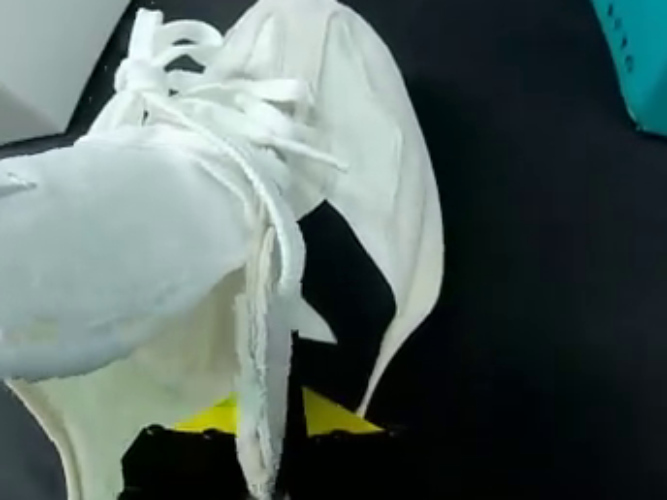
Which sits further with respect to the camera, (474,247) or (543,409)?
(474,247)

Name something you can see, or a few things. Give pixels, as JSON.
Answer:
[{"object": "white shoe", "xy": [140, 235]}]

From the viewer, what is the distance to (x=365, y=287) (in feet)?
0.604

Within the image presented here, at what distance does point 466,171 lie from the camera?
0.191m

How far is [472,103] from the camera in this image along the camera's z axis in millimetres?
201

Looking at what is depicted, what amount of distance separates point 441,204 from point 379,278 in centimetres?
4.6

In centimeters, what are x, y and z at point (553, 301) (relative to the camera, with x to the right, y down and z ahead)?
(9.8, 2.3, 16.3)

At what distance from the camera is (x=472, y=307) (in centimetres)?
17.1

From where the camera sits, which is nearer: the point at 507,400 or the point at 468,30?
the point at 507,400

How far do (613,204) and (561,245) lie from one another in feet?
0.127

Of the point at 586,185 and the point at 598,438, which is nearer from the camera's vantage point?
the point at 598,438

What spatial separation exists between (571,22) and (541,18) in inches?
0.83

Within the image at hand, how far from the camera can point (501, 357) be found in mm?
162

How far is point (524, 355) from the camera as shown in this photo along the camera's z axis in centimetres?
15.9

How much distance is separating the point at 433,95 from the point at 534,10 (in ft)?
0.349

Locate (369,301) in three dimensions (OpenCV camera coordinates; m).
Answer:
(0.016, 0.023, 0.182)

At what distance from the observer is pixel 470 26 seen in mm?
218

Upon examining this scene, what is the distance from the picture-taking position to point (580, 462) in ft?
0.451
